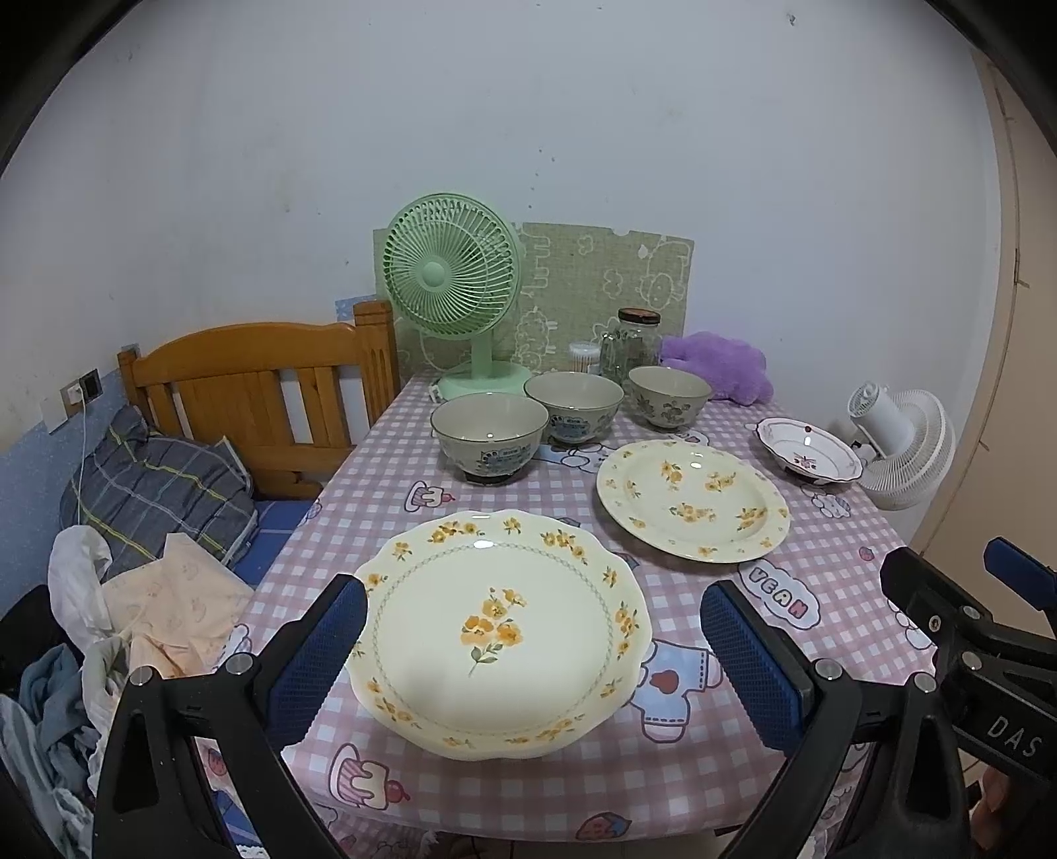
(1) Give me the depth of the smaller floral bowl at column 669, row 398. In cm, please. Answer in JSON.
Solution: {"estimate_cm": 50.3}
(2) need width of the smaller floral bowl at column 669, row 398
In cm, please. Answer in JSON.
Solution: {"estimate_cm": 10.0}
(3) i need the depth for the black lid
In cm, please. Answer in JSON.
Solution: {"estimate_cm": 61.2}
